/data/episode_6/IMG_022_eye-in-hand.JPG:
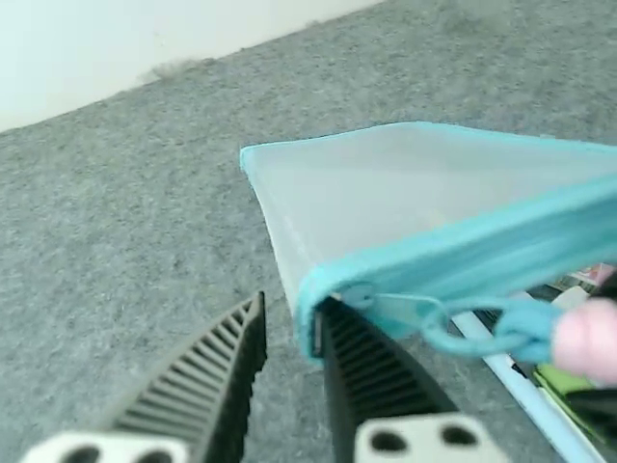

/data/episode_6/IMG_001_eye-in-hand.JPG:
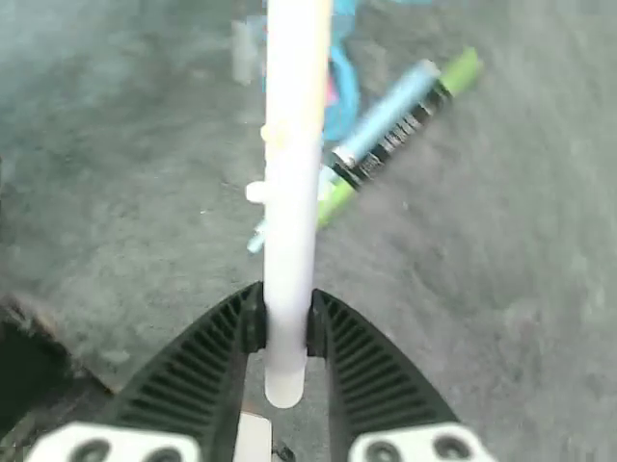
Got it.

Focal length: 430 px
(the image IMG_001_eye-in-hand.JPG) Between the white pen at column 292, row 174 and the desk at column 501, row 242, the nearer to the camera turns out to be the white pen.
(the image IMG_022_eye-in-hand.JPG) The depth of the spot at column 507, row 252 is 0.120 m.
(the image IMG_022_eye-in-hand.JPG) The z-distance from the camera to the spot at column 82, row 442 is 0.072 m.
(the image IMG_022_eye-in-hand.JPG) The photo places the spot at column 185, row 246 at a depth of 0.288 m.
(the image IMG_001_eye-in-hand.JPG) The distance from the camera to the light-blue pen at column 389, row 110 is 0.237 m.
